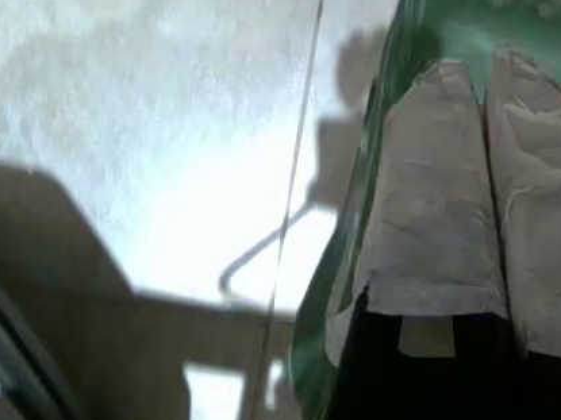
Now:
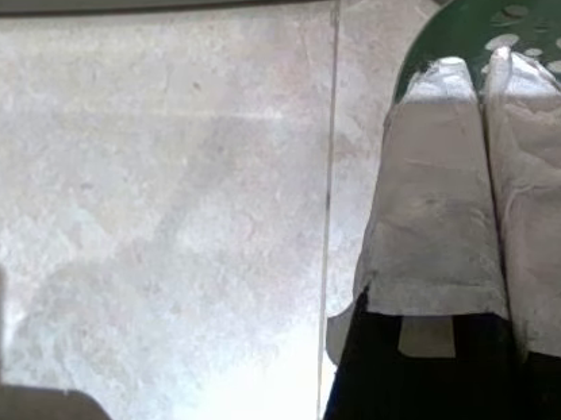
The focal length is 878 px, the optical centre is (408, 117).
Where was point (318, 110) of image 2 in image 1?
out of view
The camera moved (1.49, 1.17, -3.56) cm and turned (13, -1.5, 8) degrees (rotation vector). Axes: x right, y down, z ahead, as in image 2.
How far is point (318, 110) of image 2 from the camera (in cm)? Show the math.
In image 1: out of view, so can't triangulate
Depth by eye ≈ 74.7 cm
